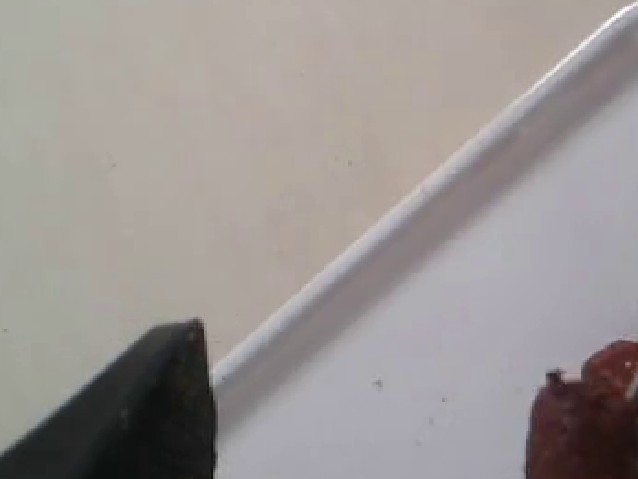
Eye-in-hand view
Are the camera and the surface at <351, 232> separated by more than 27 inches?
nope
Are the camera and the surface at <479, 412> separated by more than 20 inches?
nope
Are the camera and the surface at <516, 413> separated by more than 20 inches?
nope
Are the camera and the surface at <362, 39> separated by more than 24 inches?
nope
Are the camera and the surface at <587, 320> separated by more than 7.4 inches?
yep
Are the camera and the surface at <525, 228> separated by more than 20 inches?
nope
